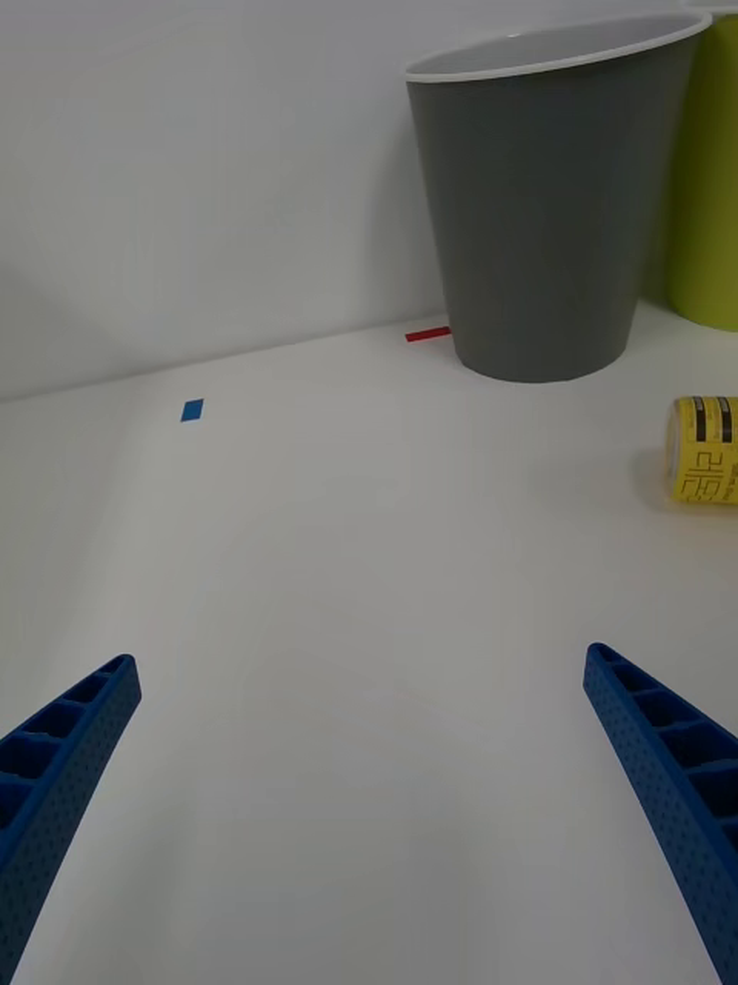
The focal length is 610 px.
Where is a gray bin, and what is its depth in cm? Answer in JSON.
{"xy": [540, 217], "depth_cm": 41.6}
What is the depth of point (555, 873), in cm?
23.0
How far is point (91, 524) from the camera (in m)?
0.47
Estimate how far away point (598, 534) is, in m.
0.37
